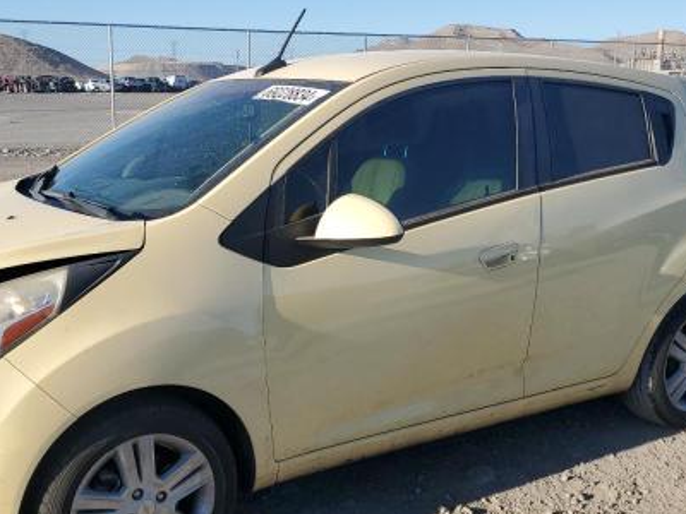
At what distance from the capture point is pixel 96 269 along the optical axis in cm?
292

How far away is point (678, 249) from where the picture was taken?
4343 millimetres

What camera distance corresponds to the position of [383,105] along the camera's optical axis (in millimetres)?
3564

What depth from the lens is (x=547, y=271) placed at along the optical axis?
3843 mm

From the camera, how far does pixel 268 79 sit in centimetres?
402

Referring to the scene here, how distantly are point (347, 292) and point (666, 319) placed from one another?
1870 millimetres

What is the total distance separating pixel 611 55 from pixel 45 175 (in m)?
27.9

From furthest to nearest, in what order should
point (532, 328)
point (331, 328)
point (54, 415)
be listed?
point (532, 328) → point (331, 328) → point (54, 415)

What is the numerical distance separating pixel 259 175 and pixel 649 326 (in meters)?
2.08

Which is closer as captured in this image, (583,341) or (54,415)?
(54,415)

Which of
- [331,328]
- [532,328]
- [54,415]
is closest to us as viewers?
[54,415]

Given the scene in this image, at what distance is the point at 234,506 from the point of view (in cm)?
322

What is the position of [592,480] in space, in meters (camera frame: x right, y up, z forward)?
(1.07, -0.96, 4.05)

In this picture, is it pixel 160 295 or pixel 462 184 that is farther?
pixel 462 184

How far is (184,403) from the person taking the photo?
9.91 ft

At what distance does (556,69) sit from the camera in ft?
13.5

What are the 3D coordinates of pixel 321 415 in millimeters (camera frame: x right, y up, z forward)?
(-76, -563, 3330)

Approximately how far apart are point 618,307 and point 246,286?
185 centimetres

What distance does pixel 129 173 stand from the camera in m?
3.75

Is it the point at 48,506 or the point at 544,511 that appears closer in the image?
the point at 48,506

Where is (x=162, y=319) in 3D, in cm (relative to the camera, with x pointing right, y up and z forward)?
(-57, -20, 292)

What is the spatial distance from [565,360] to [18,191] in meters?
2.43

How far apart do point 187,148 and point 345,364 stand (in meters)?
1.09
